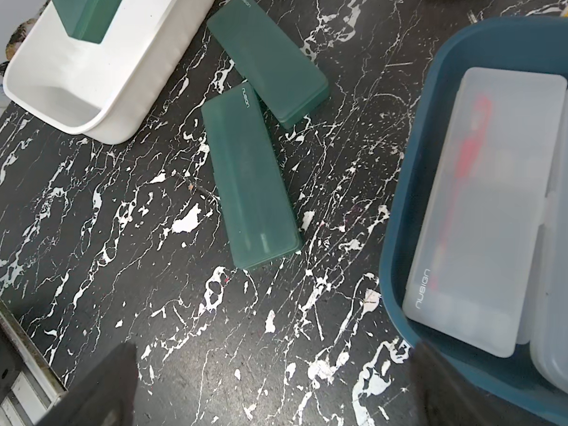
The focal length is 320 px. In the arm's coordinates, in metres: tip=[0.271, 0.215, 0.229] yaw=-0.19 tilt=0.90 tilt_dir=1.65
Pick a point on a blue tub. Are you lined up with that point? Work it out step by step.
Blue tub: pixel (414, 164)
Going straight down, the gripper lands at: (354, 332)
Gap right in the image ≈ 0.063 m
Gap up in the image ≈ 0.113 m
Image right, in the arm's axes = (cos(yaw), sin(yaw)) = (cos(-0.19), sin(-0.19)) = (0.982, -0.189)
Image up, in the arm's axes = (-sin(yaw), cos(yaw)) = (0.189, 0.982)
Move = gap right * image right + gap up * image up = 0.063 * (0.982, -0.189) + 0.113 * (0.189, 0.982) = (0.083, 0.099) m
Goal = tip + move = (0.271, 0.215) + (0.083, 0.099) = (0.354, 0.314) m
Distance to move = sqrt(0.083^2 + 0.099^2) = 0.129 m
Lined up (within 0.02 m)? 0.129 >= 0.02, so no
